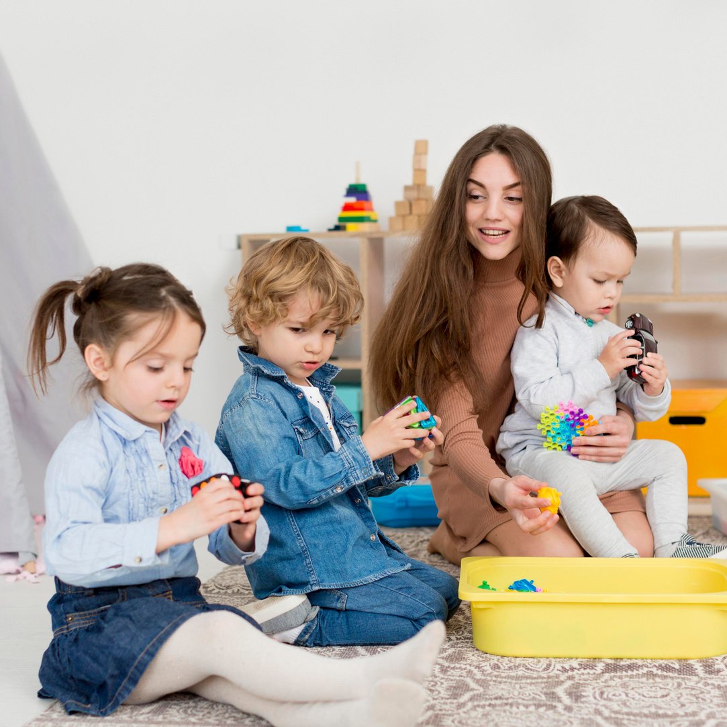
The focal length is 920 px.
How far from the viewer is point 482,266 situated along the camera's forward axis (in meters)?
1.86

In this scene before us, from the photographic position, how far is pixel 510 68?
122 inches

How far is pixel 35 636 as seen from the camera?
62.9 inches

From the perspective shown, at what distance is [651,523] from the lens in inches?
67.4

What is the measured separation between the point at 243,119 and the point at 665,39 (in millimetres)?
1461

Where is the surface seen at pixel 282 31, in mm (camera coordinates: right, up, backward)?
(-283, 1163, -3217)

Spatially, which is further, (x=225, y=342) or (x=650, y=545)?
(x=225, y=342)

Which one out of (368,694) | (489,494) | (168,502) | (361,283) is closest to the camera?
(368,694)

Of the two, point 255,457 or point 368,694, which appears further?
point 255,457

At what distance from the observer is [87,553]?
1.16 m

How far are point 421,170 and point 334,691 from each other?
214 centimetres

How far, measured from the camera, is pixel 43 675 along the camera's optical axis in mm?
1269

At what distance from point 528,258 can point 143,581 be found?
936 mm

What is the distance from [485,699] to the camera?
124 centimetres

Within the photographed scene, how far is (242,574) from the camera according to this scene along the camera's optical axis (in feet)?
6.31

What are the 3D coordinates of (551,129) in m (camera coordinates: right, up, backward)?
(0.63, 0.79, -3.10)

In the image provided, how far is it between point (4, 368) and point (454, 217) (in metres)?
1.37

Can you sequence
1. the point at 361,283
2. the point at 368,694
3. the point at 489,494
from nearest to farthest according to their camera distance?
the point at 368,694
the point at 489,494
the point at 361,283

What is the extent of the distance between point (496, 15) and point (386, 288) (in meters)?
1.00

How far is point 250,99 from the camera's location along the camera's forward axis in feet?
10.7

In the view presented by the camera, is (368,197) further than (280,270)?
Yes

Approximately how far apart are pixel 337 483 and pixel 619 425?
644 mm

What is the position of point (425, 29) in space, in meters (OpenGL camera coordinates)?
(0.21, 1.14, -3.12)
